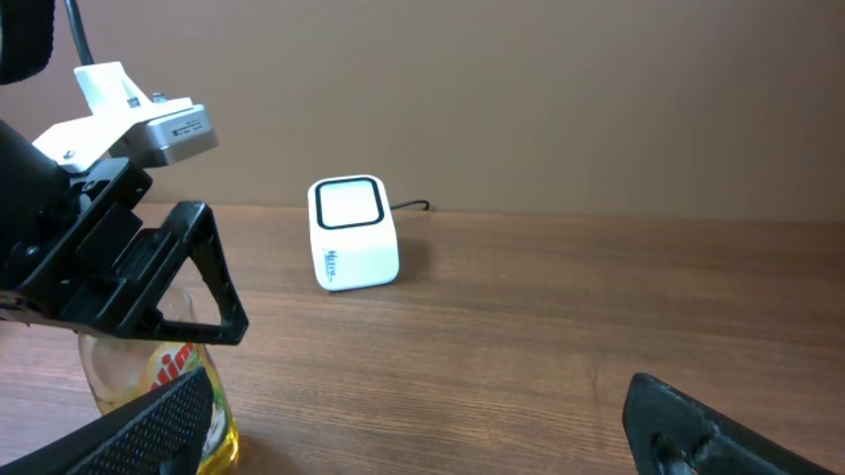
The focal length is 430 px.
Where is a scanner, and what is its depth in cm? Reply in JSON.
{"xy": [353, 236], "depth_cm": 44.4}
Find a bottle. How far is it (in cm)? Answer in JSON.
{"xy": [145, 367], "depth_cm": 21.4}
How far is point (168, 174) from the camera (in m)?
0.697
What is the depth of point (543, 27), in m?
0.501
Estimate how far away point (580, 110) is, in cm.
53.7
